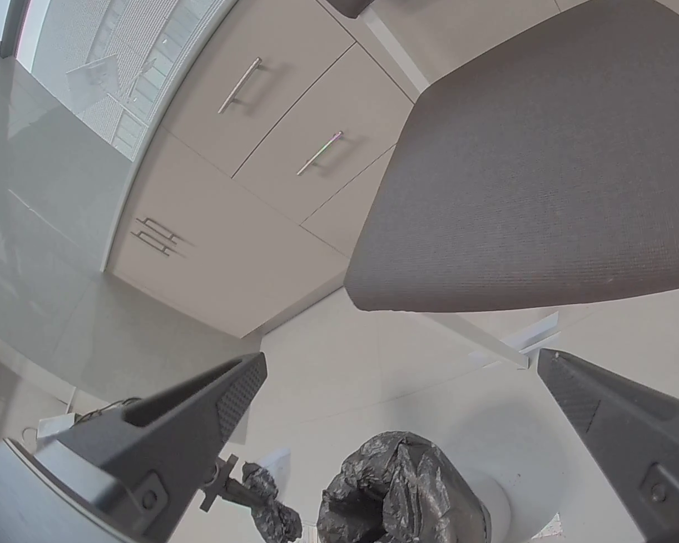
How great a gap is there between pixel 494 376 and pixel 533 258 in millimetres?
505

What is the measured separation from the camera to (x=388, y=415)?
2.295ft

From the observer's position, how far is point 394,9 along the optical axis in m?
0.371

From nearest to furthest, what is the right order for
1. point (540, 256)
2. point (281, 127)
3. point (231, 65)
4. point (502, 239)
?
point (540, 256)
point (502, 239)
point (231, 65)
point (281, 127)

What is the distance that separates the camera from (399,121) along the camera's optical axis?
0.552 m

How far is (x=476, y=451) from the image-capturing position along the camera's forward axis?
492 millimetres

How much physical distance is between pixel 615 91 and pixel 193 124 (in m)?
0.741

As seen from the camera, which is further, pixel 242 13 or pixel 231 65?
pixel 231 65

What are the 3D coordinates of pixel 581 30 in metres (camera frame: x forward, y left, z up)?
(0.153, -0.236, 0.234)

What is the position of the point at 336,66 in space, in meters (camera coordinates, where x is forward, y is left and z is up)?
(0.469, 0.020, 0.389)

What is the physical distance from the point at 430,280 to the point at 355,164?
52.3cm

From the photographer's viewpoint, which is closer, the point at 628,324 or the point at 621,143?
the point at 621,143

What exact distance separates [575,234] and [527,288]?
39 mm

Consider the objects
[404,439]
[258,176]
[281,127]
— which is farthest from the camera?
[258,176]

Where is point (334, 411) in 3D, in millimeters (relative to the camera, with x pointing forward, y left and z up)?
(856, 26, -423)

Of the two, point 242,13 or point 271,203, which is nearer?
point 242,13

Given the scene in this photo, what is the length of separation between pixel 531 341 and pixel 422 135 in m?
0.462

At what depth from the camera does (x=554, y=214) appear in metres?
0.128

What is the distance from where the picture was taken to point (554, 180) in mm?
135

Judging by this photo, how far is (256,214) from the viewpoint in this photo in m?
0.785

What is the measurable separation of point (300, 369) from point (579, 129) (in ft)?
3.646

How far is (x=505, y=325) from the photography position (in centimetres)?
55.5

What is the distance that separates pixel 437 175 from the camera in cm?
23.7
